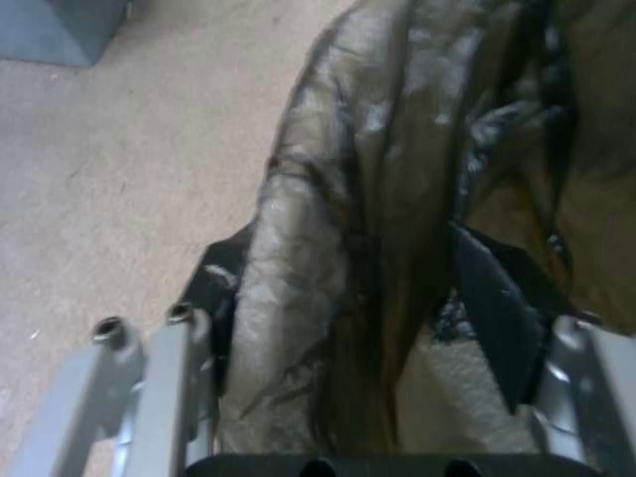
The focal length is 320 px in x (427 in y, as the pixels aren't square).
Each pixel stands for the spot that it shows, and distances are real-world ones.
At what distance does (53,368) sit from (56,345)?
18mm

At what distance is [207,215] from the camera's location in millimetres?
373

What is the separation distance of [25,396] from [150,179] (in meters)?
0.208

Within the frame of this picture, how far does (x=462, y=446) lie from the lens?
0.260 m

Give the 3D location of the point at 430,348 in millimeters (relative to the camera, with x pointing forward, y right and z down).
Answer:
(288, 98, 70)

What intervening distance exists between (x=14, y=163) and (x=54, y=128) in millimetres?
58

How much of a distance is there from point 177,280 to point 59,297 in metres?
0.135

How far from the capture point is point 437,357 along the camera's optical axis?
0.938 feet

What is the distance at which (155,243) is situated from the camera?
367 mm

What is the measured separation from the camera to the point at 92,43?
474 mm

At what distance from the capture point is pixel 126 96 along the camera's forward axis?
456 mm

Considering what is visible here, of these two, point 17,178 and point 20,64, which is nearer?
point 17,178

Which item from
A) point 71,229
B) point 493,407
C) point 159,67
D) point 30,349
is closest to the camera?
point 493,407

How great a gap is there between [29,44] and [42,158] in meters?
0.143

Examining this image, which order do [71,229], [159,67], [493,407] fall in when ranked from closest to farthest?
[493,407], [71,229], [159,67]

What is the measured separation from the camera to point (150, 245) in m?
0.367

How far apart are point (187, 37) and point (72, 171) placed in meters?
0.214

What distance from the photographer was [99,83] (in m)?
0.471

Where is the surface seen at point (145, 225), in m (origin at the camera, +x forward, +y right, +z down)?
(0.377, -0.203, -0.015)

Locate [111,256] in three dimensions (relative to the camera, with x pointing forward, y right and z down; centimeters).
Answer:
(36.7, -23.7, 1.1)

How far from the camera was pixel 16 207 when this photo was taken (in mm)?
404

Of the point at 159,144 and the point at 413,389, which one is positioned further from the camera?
the point at 159,144
